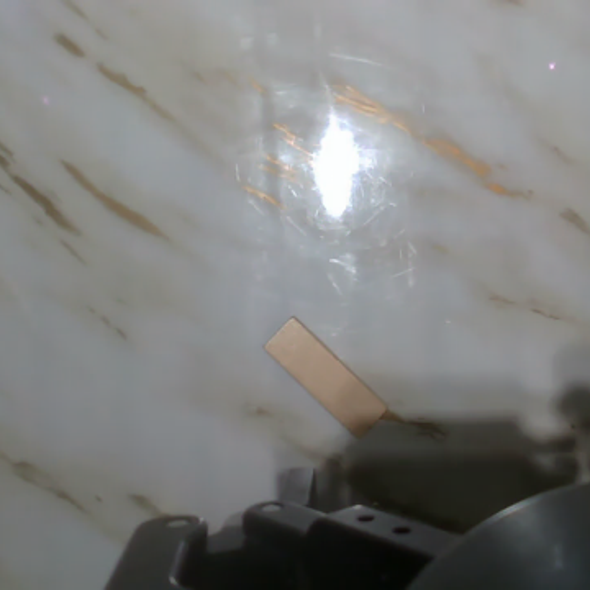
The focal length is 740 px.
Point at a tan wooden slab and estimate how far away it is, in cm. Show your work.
Position in the image: (308, 361)
Edges: (279, 332), (373, 423)
Span in pixels = sqrt((373 - 279)^2 + (423 - 332)^2) = 131 px
True span: about 7.6 cm
Distance = focal length * true span / span in pixels = 740 * 7.6 / 131 = 42.9 cm
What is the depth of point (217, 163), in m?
0.42
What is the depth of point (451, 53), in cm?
42.3
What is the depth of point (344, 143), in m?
0.42
